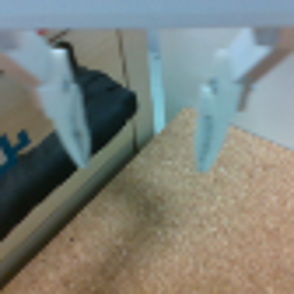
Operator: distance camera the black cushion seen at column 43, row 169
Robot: It's roughly 252 mm from the lens.
